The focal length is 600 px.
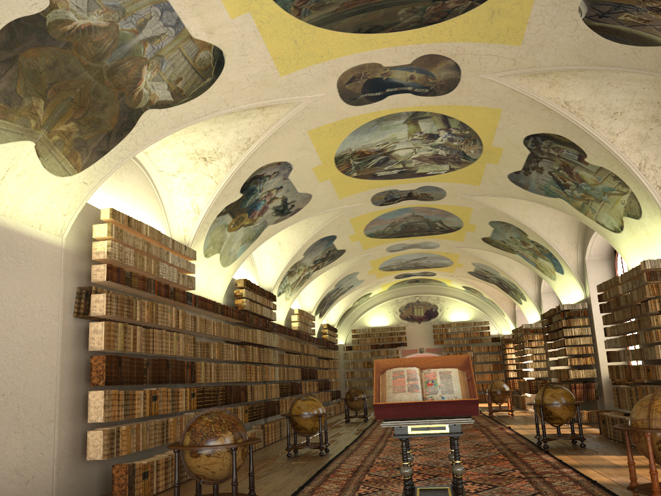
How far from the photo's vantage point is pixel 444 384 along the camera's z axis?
24.3ft

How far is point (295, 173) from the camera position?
15.4m

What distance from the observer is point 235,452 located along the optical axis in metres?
7.77

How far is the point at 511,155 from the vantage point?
598 inches

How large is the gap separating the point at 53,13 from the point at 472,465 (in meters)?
10.0

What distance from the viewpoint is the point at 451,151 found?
15.7 meters

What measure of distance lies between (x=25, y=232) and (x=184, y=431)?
3719 mm

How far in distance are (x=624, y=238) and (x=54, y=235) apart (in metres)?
13.1

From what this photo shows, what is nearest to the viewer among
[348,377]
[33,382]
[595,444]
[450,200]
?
[33,382]

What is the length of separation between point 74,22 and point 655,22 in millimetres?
7935

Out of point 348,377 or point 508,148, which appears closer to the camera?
point 508,148

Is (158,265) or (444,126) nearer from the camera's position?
(158,265)

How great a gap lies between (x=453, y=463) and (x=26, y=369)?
615 centimetres

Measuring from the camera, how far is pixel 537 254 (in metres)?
22.1

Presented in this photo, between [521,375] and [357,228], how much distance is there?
41.5 ft

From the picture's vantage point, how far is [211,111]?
11.0 meters

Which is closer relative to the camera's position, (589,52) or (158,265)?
(589,52)

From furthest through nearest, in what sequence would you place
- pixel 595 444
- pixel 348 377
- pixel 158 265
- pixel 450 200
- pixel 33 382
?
pixel 348 377 > pixel 450 200 > pixel 595 444 > pixel 158 265 > pixel 33 382

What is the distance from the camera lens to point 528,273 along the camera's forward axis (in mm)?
27614

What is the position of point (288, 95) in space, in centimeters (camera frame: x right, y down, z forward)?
(-82, -295, 1174)

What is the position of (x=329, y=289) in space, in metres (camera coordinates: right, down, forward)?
(-0.07, 2.03, 29.45)

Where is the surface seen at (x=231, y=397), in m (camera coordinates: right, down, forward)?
(-2.57, 3.90, 15.63)

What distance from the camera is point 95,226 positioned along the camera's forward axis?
1015 cm
